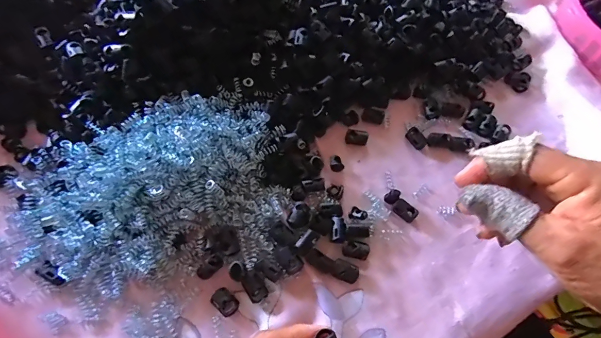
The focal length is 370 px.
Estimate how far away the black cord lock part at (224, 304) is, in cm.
26.4
